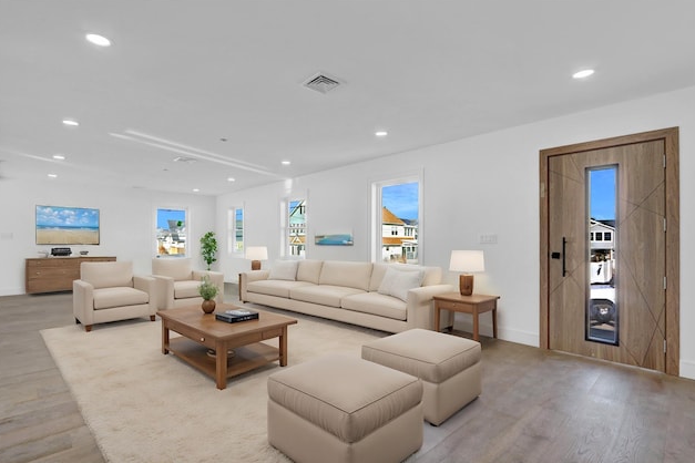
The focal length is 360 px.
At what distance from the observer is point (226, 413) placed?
8.01ft

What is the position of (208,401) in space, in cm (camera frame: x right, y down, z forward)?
(-99, 122, 262)

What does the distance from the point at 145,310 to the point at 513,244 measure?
4.87 m

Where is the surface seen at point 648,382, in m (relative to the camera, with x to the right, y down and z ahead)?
(2.48, 1.24, 3.01)

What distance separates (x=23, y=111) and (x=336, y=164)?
401 centimetres

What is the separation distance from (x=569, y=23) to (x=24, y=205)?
9926 mm

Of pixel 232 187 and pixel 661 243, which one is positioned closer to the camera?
pixel 661 243

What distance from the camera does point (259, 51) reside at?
252cm

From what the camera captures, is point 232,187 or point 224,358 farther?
point 232,187

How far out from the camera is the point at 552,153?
12.8 feet

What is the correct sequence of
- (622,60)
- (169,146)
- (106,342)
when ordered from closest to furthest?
1. (622,60)
2. (106,342)
3. (169,146)

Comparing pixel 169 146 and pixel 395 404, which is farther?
pixel 169 146

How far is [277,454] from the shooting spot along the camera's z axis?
199 cm

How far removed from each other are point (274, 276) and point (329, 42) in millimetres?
4728

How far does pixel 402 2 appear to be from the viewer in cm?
199

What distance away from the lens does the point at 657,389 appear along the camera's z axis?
9.42 feet

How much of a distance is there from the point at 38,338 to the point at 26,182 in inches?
208

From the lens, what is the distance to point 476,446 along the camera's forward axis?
81.4 inches

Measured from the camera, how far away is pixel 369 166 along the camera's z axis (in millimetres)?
5933

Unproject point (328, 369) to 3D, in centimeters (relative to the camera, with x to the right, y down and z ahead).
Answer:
(-10, 77, 203)

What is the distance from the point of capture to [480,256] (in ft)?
13.9

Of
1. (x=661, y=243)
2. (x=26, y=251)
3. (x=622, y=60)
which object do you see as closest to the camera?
(x=622, y=60)

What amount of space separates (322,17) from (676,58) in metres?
2.55
